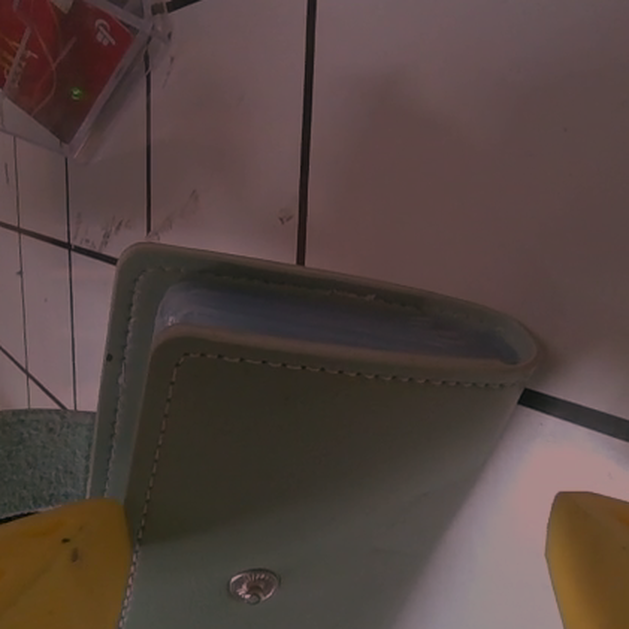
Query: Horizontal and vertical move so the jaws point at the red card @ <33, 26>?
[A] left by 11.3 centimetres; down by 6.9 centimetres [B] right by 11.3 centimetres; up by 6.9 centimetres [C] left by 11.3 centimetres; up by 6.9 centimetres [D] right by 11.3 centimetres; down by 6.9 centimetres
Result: C
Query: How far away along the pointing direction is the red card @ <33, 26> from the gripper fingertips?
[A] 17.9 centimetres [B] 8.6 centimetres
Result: A
